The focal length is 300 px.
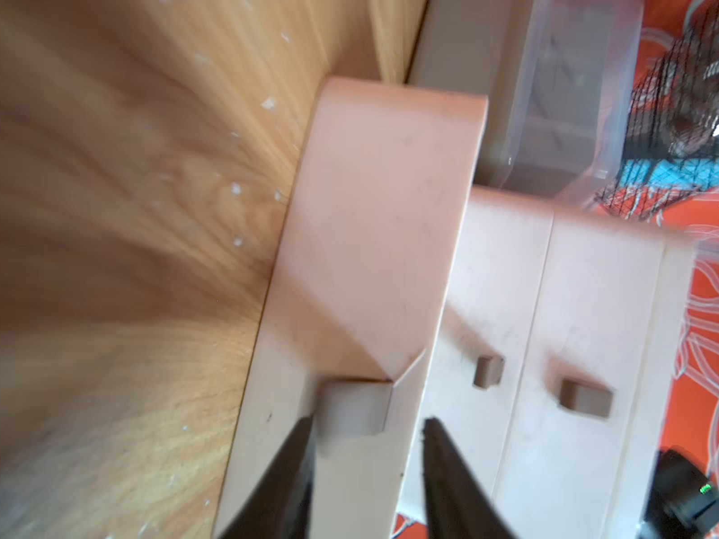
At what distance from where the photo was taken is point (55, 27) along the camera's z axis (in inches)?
1.90

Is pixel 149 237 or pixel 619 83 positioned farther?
pixel 619 83

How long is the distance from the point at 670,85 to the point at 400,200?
1.265ft

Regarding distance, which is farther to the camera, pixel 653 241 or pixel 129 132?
pixel 653 241

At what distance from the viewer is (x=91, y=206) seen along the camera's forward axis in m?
0.060

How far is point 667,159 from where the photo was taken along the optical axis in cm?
31.1

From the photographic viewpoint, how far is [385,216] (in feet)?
0.418

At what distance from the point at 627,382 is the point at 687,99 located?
27.2cm

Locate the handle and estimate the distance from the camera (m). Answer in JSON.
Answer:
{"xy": [354, 408], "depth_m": 0.118}

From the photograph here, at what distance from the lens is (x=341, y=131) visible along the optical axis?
0.438 ft

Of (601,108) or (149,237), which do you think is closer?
(149,237)

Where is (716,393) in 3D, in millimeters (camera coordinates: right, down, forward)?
(801, 261, 669)

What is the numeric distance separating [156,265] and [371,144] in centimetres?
9.2

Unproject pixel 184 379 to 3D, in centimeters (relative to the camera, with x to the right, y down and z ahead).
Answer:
(-5.6, 3.3, 9.8)

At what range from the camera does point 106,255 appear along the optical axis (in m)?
0.066

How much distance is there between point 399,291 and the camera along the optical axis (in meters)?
0.125

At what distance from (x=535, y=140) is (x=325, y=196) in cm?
25.4

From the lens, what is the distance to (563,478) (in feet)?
0.729
